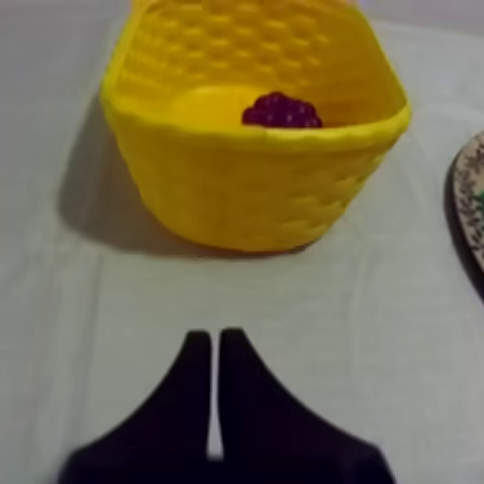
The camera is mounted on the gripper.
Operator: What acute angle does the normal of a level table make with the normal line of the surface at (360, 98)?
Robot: 75°
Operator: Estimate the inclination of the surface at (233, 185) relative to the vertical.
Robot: 7°
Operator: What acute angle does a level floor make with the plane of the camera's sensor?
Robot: 40°
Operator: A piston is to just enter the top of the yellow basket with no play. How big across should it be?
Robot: 0.196 m
